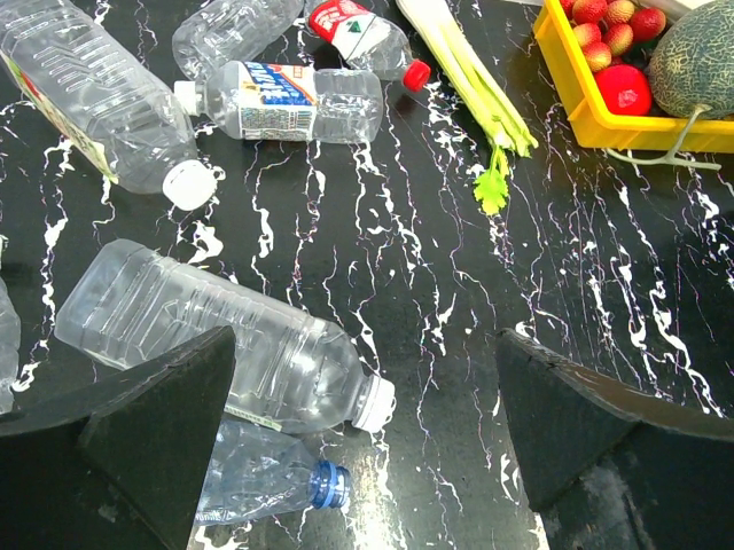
For alignment with the bottle located at (90, 86), the direction of travel is left.
The approach-axis offset between the TCP and the bottle located at (90, 86) is 0.270m.
